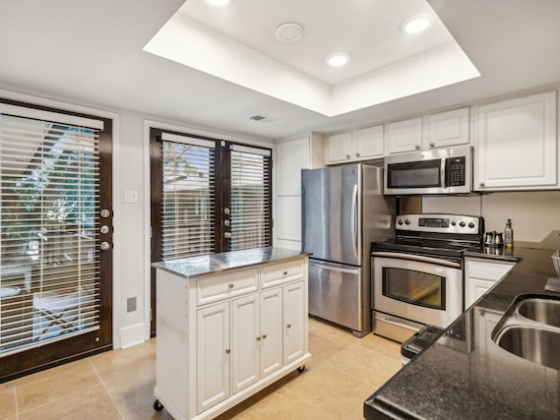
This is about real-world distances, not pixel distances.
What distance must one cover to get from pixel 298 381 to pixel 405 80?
249 centimetres

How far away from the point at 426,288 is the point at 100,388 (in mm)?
2693

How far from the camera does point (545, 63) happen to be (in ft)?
6.51

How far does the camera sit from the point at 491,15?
1477 mm

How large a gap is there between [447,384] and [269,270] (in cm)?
147

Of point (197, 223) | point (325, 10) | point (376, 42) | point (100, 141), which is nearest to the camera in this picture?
point (325, 10)

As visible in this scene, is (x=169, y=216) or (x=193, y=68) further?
(x=169, y=216)

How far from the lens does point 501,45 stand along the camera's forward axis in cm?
175

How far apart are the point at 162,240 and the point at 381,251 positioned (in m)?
2.17

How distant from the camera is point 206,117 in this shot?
9.83ft

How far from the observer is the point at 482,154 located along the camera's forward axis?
8.56ft

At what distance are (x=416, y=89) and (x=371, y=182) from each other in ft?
3.10

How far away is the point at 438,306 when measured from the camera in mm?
2630

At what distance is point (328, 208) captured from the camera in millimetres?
3190

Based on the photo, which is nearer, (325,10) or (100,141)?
(325,10)

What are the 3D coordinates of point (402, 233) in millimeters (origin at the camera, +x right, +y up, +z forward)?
(1318, -256, 3317)

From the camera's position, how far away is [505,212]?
2.79 meters

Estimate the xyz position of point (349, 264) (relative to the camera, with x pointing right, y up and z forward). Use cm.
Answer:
(70, -54, 304)

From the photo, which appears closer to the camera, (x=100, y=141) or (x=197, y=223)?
(x=100, y=141)

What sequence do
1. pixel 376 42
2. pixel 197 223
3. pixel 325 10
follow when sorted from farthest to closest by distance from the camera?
pixel 197 223, pixel 376 42, pixel 325 10

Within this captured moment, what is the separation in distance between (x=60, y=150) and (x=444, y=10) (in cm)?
276

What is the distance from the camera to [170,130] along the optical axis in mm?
3043

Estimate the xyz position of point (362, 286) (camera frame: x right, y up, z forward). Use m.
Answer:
(0.81, -0.76, 3.00)
